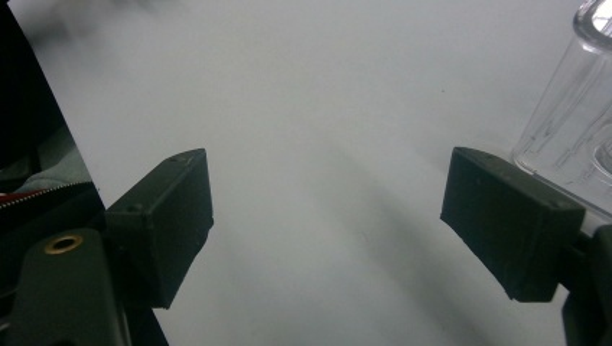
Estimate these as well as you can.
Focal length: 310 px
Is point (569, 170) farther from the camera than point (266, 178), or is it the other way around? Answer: Point (266, 178).
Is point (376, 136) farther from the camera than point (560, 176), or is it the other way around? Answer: Point (376, 136).
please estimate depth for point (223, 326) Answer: 14.4cm.
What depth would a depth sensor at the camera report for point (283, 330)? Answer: 13.5cm.
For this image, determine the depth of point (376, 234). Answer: 14.2cm.
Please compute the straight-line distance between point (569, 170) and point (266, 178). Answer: 13.8cm.
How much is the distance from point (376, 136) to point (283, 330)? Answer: 10.3cm.
